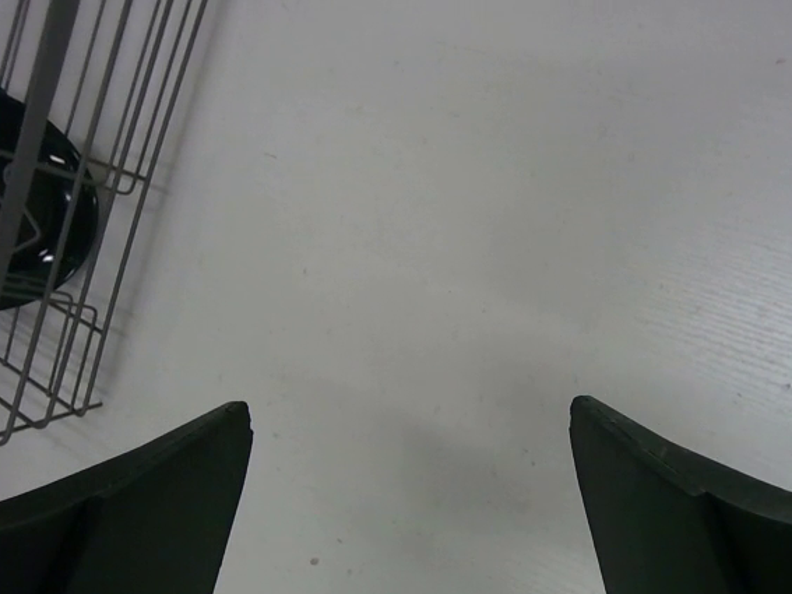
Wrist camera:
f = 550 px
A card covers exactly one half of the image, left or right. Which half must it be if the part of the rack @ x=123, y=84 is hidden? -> Left
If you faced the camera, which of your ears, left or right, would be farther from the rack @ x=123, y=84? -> Left
